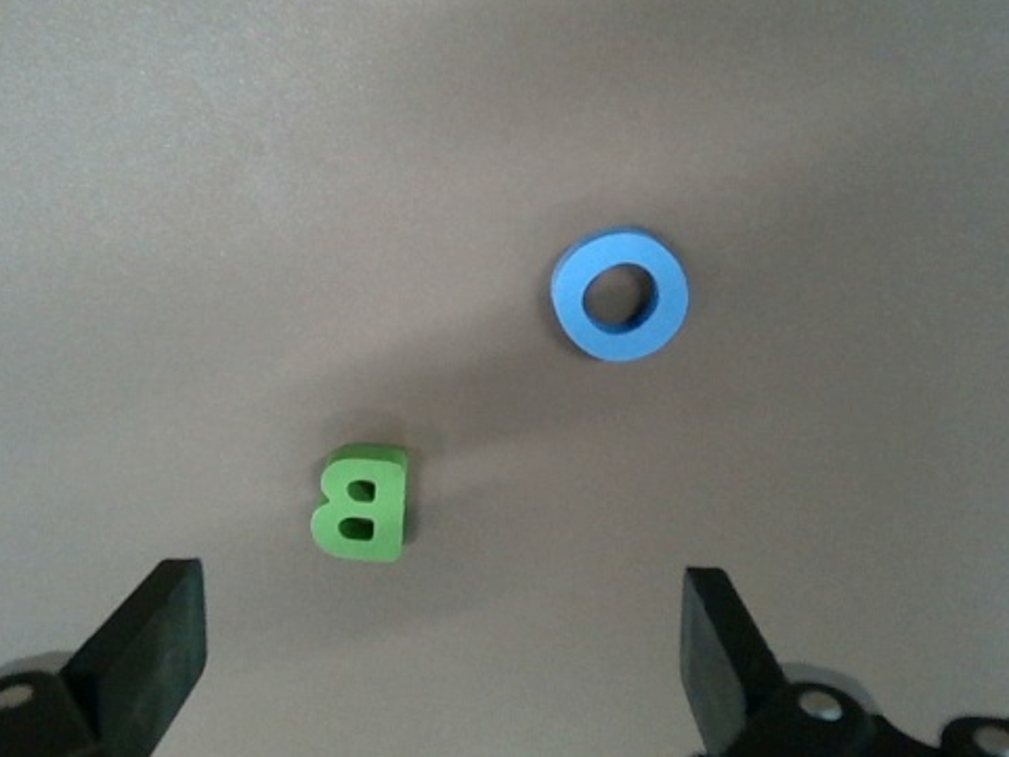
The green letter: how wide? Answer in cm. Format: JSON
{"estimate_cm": 2.1}
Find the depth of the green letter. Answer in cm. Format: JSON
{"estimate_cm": 21.9}
